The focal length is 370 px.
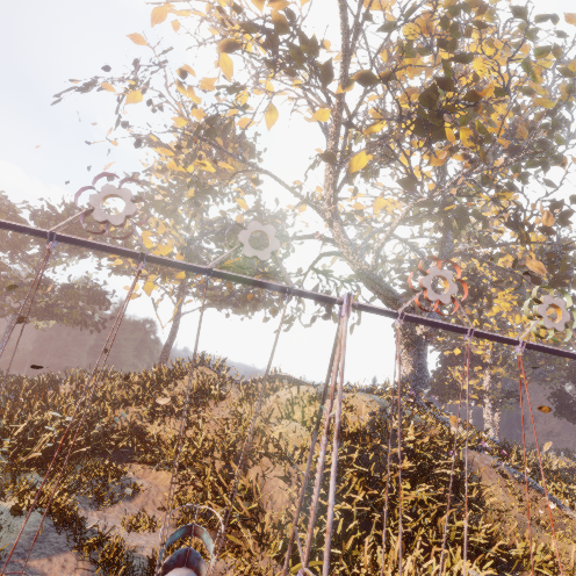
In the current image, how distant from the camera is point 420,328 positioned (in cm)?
2382

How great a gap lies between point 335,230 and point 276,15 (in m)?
9.41

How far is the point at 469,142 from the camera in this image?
17.6 meters

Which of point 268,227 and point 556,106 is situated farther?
point 556,106

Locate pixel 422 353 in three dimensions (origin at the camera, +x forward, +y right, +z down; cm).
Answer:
(2319, 852, 421)

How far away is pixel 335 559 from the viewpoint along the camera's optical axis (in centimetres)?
958

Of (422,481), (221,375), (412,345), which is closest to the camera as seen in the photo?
(422,481)

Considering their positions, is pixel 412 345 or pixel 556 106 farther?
pixel 556 106

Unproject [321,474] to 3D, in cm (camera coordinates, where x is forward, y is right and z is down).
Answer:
(583, 54, 299)

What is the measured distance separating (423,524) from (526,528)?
396cm

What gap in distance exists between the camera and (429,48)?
14.9 metres

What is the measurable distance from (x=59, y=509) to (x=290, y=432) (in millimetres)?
7244

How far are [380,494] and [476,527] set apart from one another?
3.04m

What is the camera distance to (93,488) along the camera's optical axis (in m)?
12.1

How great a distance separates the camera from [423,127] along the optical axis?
1450cm

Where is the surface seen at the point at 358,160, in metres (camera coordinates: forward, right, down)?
(15.75, 2.98, -5.31)

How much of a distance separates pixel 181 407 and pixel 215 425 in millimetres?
3088

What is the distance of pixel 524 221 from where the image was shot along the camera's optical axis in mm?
20409

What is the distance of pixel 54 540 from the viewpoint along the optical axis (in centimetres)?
834

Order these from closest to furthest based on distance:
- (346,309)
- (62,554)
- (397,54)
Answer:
(346,309), (62,554), (397,54)

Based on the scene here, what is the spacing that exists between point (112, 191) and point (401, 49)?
52.6 ft

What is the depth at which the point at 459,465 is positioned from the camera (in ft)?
46.0

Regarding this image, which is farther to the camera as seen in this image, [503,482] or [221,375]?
[221,375]
